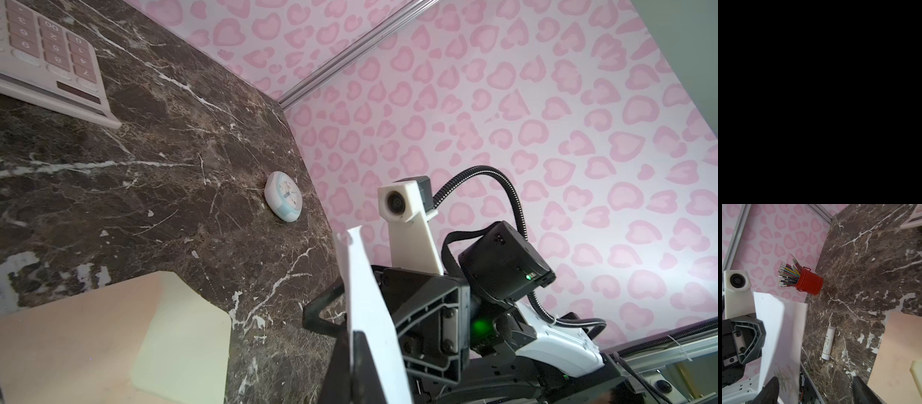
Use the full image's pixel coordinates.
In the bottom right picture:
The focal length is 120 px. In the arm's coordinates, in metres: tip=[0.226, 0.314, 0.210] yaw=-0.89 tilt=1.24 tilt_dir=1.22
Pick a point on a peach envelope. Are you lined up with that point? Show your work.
Peach envelope: at (909, 342)
Spot straight below the gripper: (913, 371)
Offset right in the picture ≈ 0.008 m, after correcting for the viewing angle (in raw pixels, the point is left of the landing spot)
Offset up in the picture ≈ 0.043 m
Picture right, in the arm's axes = (cos(yaw), sin(yaw)) = (cos(-0.89), sin(-0.89)) = (0.629, -0.777)
Picture up, in the arm's axes = (-sin(yaw), cos(yaw)) = (0.777, 0.629)
Move = offset right · picture right + offset up · picture up = 0.008 · (0.629, -0.777) + 0.043 · (0.777, 0.629) = (0.038, 0.021) m
New position = tip + move = (0.226, 0.314) + (0.038, 0.021) = (0.264, 0.335) m
Distance to move = √(0.038² + 0.021²) = 0.043 m
Lined up (within 0.02 m)? 0.043 ≥ 0.02, so no
